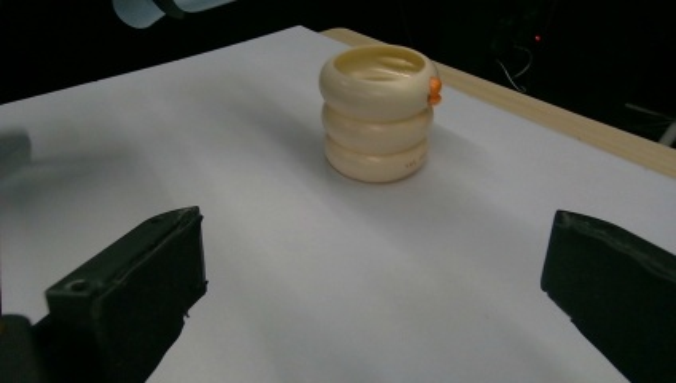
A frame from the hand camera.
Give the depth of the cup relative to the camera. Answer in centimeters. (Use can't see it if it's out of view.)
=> 27.2 cm
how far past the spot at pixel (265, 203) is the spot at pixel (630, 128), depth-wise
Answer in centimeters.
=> 117.7 cm
